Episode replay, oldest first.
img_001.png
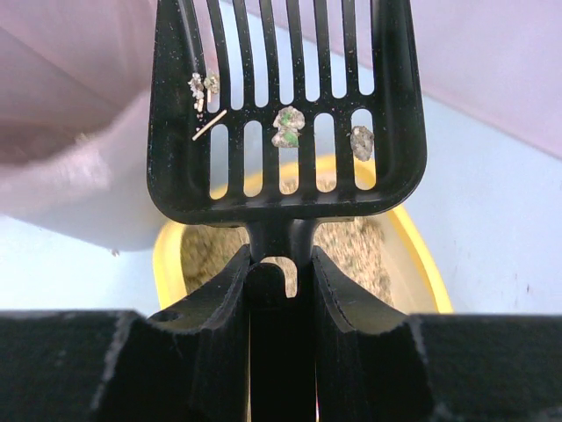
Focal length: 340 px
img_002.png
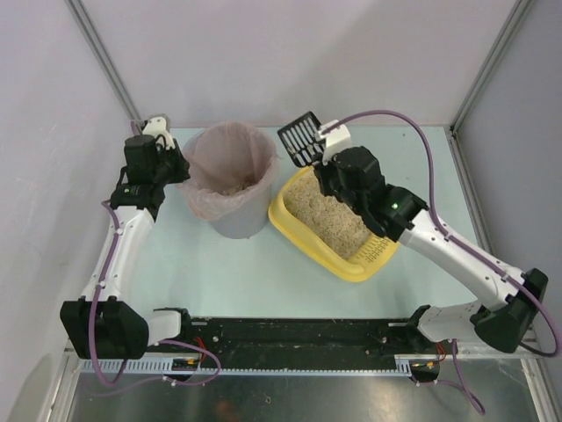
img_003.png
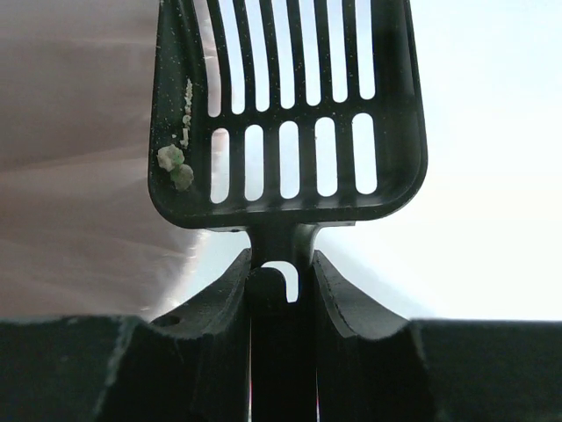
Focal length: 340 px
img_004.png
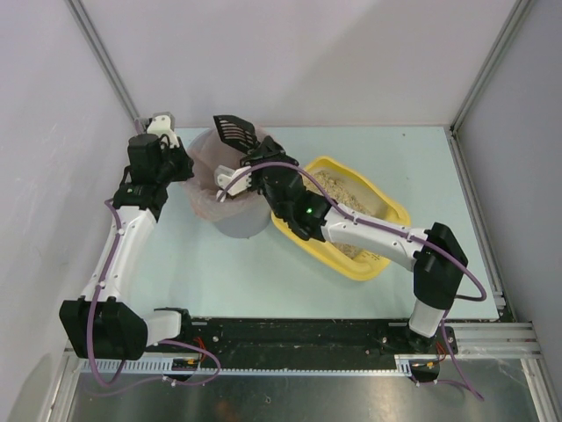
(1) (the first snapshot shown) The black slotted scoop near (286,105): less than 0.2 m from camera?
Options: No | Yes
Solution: Yes
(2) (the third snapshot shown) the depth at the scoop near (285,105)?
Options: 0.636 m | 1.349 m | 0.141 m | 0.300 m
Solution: 0.141 m
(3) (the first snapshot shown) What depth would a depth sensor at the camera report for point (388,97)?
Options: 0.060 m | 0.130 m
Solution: 0.130 m
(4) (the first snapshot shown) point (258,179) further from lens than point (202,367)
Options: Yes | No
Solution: Yes
